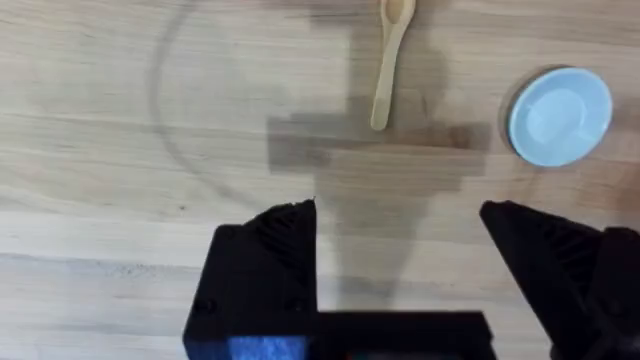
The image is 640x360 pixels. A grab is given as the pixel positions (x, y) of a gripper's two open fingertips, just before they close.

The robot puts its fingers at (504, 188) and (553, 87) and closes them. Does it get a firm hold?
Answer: No

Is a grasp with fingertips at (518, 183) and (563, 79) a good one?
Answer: No

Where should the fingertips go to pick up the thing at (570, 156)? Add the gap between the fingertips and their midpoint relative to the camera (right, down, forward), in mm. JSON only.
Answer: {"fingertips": [[527, 166], [581, 61]], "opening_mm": 90, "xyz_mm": [195, -55, 301]}

